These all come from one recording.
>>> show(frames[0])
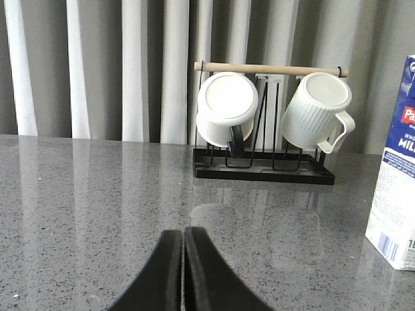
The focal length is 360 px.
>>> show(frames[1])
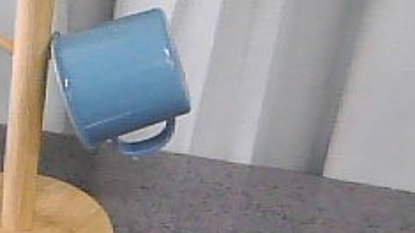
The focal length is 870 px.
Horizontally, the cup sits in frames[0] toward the right.
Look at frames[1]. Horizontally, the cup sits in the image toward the left.
